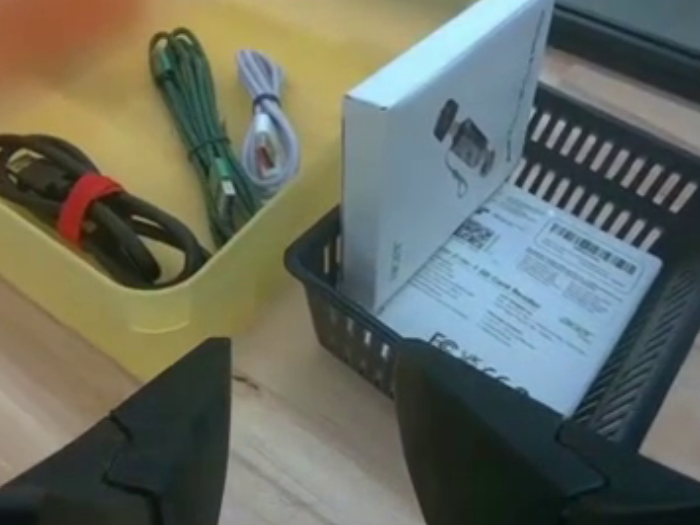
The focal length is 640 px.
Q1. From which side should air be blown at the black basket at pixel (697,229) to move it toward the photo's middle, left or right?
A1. Right

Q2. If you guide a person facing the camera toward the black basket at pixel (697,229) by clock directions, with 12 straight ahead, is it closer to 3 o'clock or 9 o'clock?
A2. 9 o'clock

